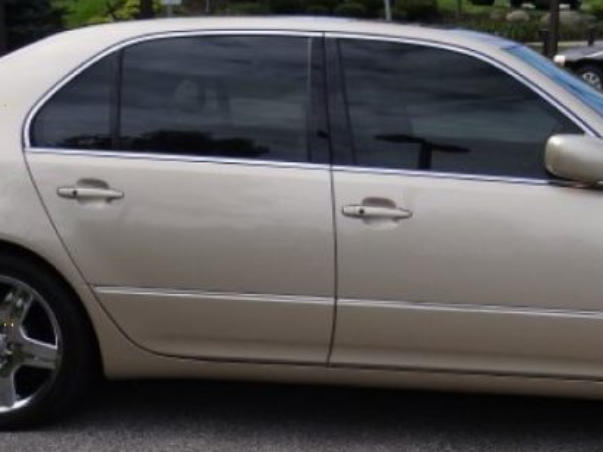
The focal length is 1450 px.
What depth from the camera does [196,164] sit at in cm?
545

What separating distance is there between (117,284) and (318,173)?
0.86 meters

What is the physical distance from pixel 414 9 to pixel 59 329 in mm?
35132

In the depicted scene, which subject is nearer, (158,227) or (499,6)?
(158,227)

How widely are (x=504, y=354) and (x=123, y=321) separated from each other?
1.44m

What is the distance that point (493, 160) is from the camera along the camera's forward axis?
5.29m

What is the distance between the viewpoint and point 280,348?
214 inches

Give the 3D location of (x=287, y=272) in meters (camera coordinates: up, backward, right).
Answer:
(-0.17, -5.32, -0.05)

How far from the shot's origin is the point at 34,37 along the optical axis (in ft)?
64.1

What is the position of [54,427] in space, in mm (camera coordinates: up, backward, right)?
(-790, -5705, -962)

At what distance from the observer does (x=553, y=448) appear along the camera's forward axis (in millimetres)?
5450

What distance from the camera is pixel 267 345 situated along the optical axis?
17.8 ft

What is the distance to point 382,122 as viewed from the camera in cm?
542

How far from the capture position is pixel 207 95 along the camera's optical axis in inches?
220

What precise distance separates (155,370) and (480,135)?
1531 millimetres

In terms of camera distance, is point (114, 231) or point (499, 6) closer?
point (114, 231)

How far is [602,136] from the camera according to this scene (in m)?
5.27

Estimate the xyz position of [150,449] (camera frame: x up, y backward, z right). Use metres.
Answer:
(-0.84, -5.46, -0.57)

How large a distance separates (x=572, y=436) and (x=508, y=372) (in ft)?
1.77

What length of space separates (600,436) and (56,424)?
2.14m

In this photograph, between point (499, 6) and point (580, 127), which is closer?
point (580, 127)
